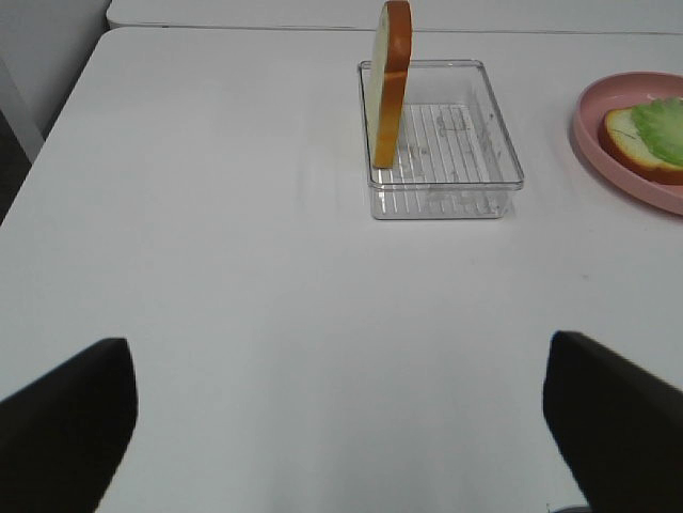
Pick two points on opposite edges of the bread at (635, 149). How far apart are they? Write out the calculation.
Actual size ≈ 9.0 cm
Edges: (606, 115), (665, 183)
Size in the image = √((665 − 606)² + (183 − 115)²) = 90 px
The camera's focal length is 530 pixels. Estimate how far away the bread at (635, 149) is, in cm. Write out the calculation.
Depth = focal length × actual size ÷ size in the image = 530 × 9.0 ÷ 90 = 53.0 cm
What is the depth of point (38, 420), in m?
0.085
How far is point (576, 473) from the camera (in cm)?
10.9
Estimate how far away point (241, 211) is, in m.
0.484
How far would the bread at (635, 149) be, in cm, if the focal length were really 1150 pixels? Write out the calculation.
Depth = focal length × actual size ÷ size in the image = 1150 × 9.0 ÷ 90 = 115.0 cm
